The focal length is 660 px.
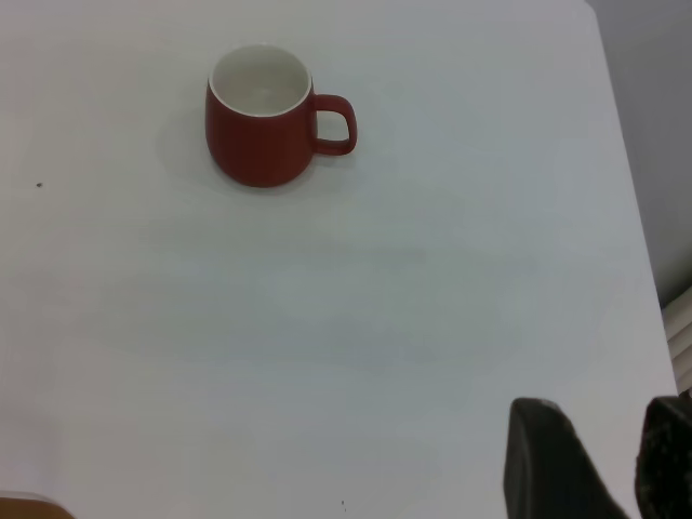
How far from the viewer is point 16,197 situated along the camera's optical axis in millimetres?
540

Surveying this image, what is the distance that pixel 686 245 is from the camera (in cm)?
107.7

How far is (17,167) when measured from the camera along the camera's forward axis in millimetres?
555

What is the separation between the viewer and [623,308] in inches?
20.96

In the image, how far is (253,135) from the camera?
0.502 metres

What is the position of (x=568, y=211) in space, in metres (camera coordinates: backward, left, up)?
(-0.577, -0.199, 0.047)

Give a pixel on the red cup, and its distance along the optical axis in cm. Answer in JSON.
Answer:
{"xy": [261, 135], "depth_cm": 50.1}

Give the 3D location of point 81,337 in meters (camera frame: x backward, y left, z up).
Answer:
(-0.485, 0.189, -0.053)

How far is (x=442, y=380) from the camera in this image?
0.490m

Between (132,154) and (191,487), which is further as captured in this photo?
(132,154)

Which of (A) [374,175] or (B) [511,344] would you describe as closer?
(B) [511,344]

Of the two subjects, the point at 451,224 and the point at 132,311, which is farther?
the point at 451,224

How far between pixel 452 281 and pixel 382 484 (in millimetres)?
172

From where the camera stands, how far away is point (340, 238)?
1.790 ft

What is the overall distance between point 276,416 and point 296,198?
191 millimetres

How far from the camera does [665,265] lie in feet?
3.706

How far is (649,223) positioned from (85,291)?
857mm

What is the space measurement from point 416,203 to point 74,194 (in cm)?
28.7
